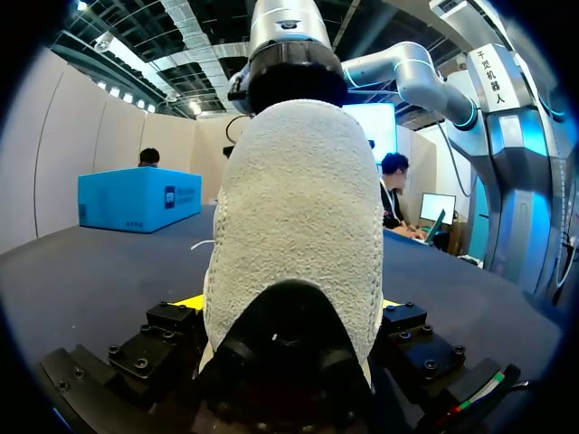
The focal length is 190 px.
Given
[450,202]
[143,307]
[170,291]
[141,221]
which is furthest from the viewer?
[450,202]

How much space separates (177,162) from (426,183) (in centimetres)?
358.9

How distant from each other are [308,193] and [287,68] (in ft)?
0.28

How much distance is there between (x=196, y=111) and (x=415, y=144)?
18.122 feet

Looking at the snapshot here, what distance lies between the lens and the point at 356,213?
61 mm

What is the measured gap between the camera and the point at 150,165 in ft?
4.06

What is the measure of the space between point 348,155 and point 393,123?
191.1cm

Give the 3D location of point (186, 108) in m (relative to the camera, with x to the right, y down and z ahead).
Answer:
(-2.973, -3.311, 4.345)

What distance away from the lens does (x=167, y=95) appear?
3778 mm

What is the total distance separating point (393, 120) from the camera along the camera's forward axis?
143.4 cm

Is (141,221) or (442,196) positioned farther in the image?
(442,196)

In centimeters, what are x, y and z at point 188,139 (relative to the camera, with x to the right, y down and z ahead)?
(-143.8, -118.4, 232.6)

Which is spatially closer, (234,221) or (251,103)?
(234,221)

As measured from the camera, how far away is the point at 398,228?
1.37 meters

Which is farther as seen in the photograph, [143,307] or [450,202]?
[450,202]

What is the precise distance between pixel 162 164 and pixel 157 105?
4.00 metres

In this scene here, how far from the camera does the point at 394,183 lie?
4.399 ft

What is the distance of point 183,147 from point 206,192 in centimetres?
75.7

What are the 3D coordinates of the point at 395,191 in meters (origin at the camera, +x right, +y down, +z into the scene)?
(0.890, -0.249, 1.388)

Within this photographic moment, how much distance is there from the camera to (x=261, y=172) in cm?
6.4

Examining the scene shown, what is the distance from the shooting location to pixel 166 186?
38.5cm

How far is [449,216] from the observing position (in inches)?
67.05

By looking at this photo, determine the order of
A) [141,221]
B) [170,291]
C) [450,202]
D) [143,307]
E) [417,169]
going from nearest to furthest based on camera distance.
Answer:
[143,307] → [170,291] → [141,221] → [450,202] → [417,169]
